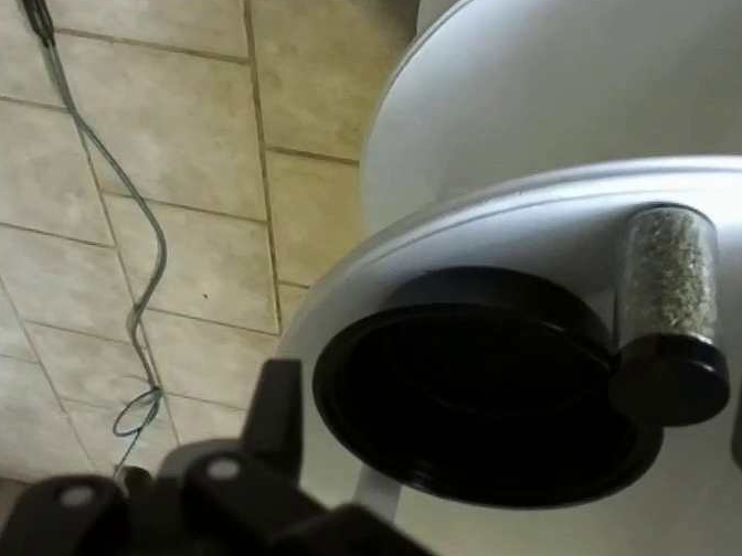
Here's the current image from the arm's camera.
> Which way should the camera pan to bring the spice bottle at (669, 284) to the centre of the view, left or right?
[A] right [B] left
[A]
> Does a rightward nudge carry the spice bottle at (669, 284) away from the centre or toward the centre of the image?
[A] toward the centre [B] away from the centre
[B]
